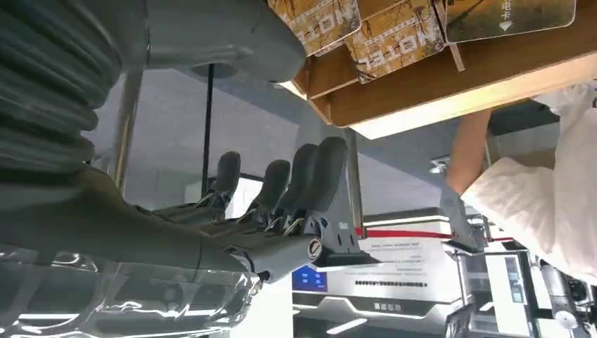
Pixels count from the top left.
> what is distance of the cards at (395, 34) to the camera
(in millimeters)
177
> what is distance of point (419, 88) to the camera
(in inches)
7.8
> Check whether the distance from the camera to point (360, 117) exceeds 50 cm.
nope
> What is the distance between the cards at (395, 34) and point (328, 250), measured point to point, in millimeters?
1078
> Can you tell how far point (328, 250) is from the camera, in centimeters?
118.2
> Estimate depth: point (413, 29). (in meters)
0.171
